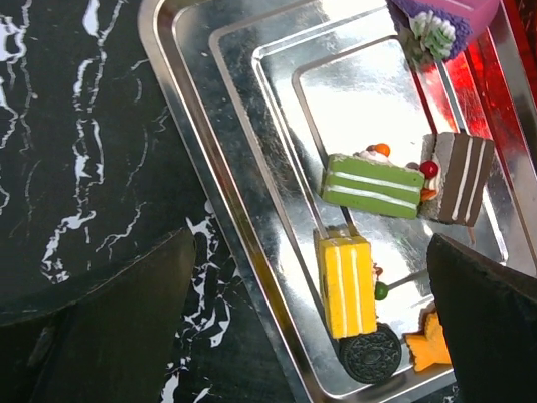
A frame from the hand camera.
Does the black cookie located at (368, 356) fit in 2 cm of space side to side?
No
Tell me the distance from the viewpoint to the black cookie located at (368, 356). Measure in centimetres.
28.7 cm
Checking: how far is the silver tray located at (275, 52) from my camera right now in centimetres?
27.8 cm
